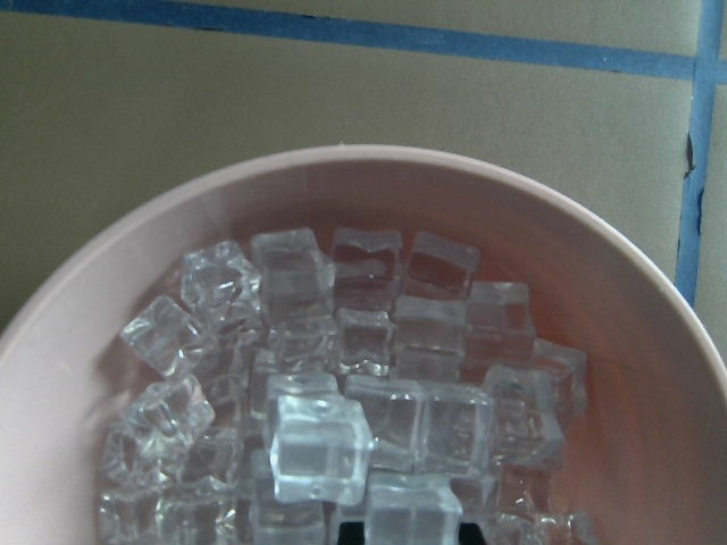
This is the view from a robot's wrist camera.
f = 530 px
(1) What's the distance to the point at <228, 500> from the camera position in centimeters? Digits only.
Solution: 17.0
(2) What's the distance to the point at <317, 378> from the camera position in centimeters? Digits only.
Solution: 16.8
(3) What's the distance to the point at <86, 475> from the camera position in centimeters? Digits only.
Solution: 16.7
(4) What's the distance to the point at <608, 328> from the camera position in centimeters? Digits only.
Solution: 15.9
